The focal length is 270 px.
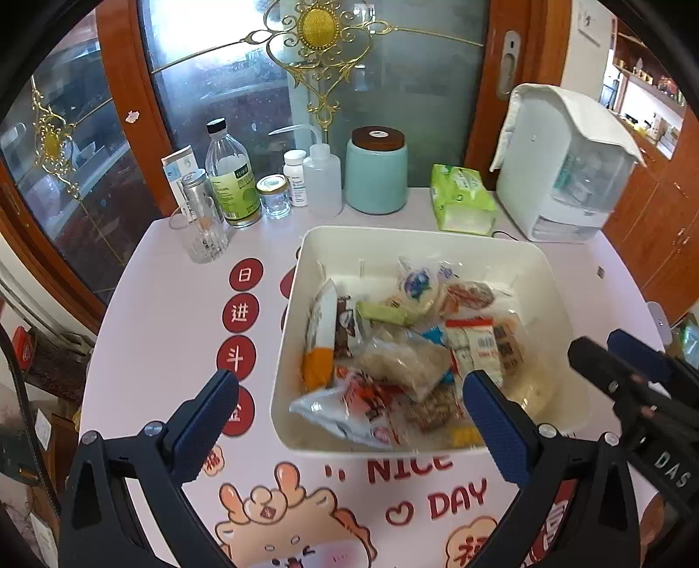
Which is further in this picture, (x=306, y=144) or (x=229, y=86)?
(x=306, y=144)

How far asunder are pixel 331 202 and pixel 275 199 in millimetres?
96

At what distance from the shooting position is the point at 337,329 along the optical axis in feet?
1.017

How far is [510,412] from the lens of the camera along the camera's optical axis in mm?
73

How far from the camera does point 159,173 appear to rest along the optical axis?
0.397 m

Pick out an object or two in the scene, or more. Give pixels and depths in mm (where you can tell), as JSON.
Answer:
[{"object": "green tissue pack", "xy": [463, 202], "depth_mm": 381}, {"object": "pink printed desk", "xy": [166, 306], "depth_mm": 354}, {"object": "white cabinet", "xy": [562, 174]}, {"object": "snacks", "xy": [394, 344], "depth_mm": 256}, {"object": "glass", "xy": [205, 236]}, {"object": "teal canister", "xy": [375, 171], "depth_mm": 383}]

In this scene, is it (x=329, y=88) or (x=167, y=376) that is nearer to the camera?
(x=167, y=376)

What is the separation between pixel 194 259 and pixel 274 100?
0.308 metres

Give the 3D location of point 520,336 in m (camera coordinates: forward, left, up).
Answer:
(0.269, -0.205, -0.047)

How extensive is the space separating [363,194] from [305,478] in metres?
0.410

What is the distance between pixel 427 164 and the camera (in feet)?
1.661

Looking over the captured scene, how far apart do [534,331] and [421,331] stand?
171mm

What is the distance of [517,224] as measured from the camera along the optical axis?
0.425m

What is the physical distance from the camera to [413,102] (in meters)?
0.390

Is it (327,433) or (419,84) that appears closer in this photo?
(327,433)

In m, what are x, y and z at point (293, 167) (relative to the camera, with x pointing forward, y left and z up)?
(0.410, 0.092, 0.217)

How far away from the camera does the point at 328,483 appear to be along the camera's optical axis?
22.7 cm

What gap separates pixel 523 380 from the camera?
0.221 m
